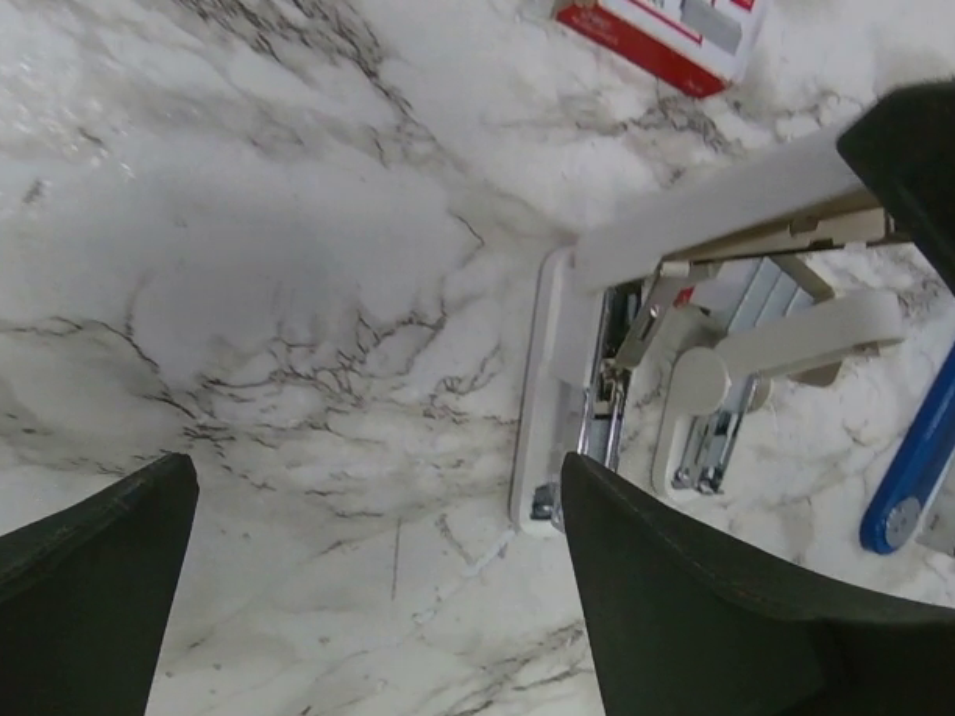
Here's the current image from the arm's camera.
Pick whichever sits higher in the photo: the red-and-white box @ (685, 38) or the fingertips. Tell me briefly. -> The red-and-white box @ (685, 38) is higher in the photo.
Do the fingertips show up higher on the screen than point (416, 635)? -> Yes.
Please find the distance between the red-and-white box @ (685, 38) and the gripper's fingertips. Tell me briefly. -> Looks like 17.1 centimeters.
